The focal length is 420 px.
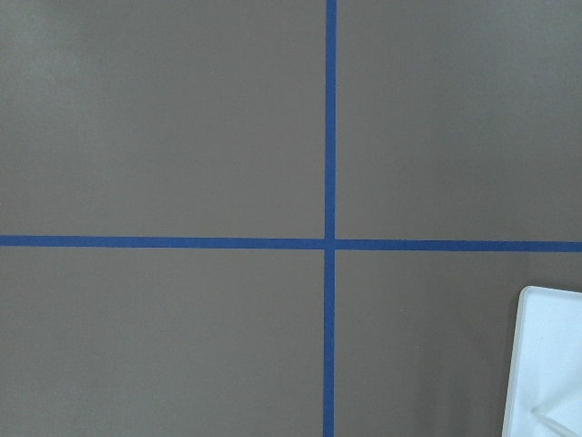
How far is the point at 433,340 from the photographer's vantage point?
399 millimetres

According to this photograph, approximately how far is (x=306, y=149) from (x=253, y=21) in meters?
0.13

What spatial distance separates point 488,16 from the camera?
0.41 metres

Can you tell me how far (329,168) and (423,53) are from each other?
0.15 metres

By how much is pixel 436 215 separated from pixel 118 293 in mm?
309

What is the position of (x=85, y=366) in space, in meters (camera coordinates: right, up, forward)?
(-0.190, -0.134, 0.389)

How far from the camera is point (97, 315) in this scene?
15.42 inches

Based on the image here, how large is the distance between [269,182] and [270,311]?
122 millimetres

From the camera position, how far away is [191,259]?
15.61 inches

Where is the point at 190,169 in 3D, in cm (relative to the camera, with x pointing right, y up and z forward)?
(-9.5, 4.8, 40.0)

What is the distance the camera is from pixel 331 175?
1.324 ft

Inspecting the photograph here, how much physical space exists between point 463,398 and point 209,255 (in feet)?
0.90

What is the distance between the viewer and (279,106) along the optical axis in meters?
0.41

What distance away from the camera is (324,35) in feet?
1.34

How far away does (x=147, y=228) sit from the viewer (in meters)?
0.40

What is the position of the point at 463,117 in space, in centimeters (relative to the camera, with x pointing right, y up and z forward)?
(16.6, 10.0, 41.0)

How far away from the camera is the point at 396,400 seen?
39.6 cm

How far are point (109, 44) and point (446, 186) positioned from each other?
1.148 ft
